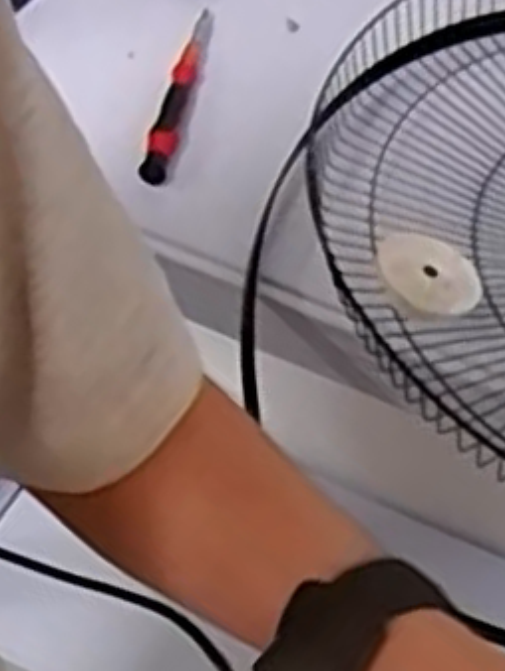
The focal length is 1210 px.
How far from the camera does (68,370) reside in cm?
40.3

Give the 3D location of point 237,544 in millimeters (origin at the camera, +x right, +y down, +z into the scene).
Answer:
(-5, 73, 415)

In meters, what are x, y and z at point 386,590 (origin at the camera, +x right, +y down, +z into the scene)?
(0.044, 0.083, 0.388)

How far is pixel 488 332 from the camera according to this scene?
680 millimetres

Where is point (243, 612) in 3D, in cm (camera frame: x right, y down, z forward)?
(-0.3, 9.7, 41.6)

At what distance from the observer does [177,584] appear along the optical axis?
0.429m

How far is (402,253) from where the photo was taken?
2.213 ft

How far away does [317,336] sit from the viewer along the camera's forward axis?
0.706 metres

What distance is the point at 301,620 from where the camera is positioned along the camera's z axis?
0.384 meters

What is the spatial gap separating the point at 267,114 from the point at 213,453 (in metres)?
0.672

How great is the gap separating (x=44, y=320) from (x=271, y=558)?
0.111m

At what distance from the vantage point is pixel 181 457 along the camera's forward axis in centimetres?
42.4

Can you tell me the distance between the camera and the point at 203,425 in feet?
1.409

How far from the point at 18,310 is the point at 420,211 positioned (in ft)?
1.242

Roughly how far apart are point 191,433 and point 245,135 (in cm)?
66.8

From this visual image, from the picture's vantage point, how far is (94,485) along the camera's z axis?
1.401 feet
